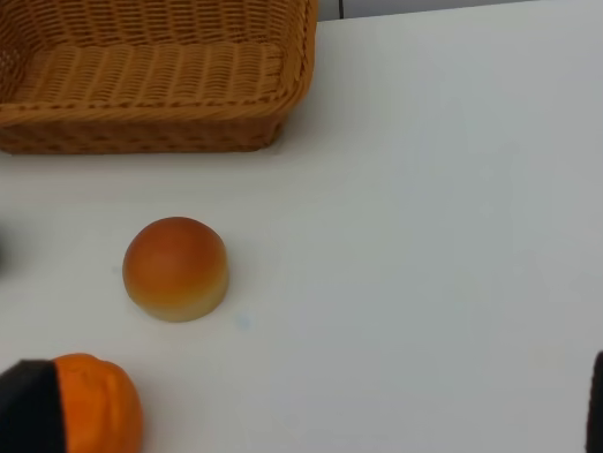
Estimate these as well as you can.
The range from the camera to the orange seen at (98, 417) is 0.348 meters.
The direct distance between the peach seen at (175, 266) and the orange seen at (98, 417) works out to 0.103 meters.
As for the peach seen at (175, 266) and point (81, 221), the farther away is point (81, 221).
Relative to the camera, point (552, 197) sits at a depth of 0.494 meters.
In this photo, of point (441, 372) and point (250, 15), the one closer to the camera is point (441, 372).
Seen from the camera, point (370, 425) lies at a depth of 0.396 meters.
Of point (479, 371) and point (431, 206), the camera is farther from point (431, 206).
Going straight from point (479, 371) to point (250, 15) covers 0.383 meters.
